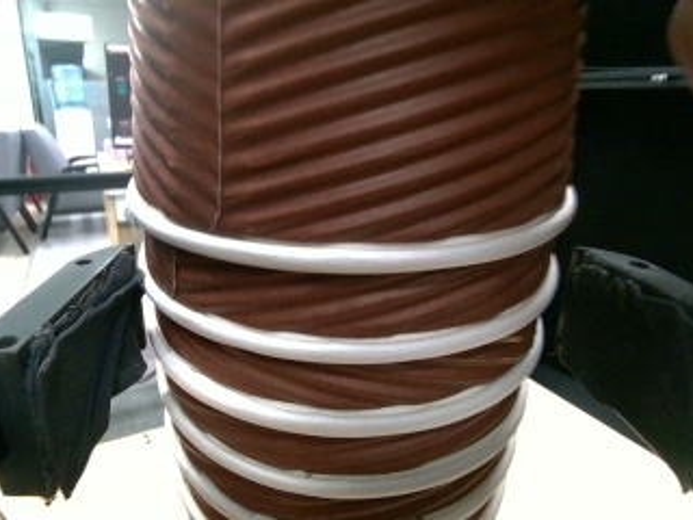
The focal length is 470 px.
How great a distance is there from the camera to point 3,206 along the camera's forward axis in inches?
112.70

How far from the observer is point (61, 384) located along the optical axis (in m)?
0.066

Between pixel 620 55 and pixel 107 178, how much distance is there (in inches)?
49.96

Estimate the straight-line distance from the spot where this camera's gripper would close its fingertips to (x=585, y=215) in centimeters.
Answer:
139.2

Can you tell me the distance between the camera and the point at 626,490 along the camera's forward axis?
444mm

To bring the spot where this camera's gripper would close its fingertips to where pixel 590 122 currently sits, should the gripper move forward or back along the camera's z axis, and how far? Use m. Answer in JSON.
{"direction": "forward", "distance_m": 1.197}

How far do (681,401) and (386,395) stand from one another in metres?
0.047

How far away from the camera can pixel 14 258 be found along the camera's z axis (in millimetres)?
2722

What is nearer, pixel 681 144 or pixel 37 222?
pixel 681 144

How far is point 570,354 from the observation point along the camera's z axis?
9.7 cm

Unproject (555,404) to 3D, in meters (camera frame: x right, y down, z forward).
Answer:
(0.239, 0.166, 0.563)

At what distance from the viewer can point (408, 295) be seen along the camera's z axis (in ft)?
0.197

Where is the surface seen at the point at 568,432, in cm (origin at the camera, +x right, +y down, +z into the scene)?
(23.3, 18.2, 51.6)

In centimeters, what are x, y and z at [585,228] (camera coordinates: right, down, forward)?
(64.7, -8.6, 134.0)

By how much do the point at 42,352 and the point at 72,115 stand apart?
4.704 metres

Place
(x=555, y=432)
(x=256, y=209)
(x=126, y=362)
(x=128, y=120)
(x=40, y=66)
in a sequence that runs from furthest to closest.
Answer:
1. (x=40, y=66)
2. (x=128, y=120)
3. (x=555, y=432)
4. (x=126, y=362)
5. (x=256, y=209)

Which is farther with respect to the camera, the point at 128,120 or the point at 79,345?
the point at 128,120

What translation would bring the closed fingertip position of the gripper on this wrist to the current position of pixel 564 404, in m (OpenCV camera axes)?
(0.249, 0.164, 0.452)

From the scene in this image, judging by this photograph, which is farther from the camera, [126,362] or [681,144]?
[681,144]

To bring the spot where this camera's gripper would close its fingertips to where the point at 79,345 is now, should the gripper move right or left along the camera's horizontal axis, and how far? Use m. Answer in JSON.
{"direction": "left", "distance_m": 0.041}

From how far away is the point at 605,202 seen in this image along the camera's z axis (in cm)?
128.2

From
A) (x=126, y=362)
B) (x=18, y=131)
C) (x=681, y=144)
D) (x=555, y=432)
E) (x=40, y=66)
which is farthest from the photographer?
(x=40, y=66)

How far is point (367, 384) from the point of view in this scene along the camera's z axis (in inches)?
2.50

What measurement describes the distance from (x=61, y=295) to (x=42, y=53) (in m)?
5.018

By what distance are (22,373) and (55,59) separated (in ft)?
16.484

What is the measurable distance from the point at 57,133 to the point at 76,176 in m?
3.578

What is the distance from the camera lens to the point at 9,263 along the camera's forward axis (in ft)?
8.741
